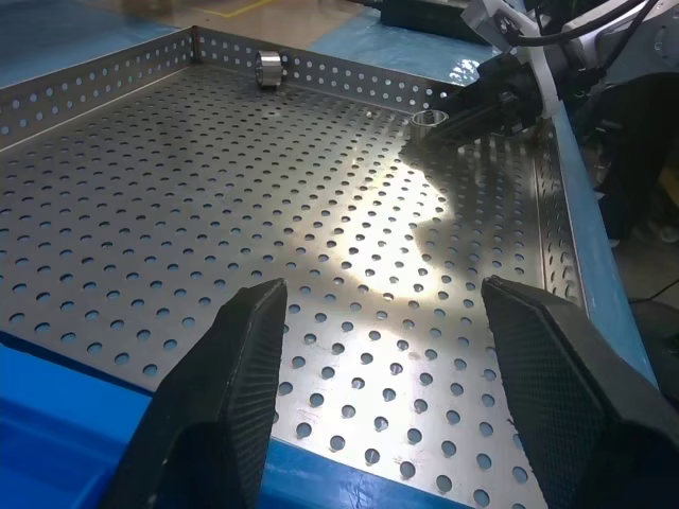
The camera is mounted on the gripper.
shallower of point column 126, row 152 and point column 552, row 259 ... point column 552, row 259
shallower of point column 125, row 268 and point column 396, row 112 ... point column 125, row 268
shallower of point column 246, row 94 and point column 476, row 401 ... point column 476, row 401
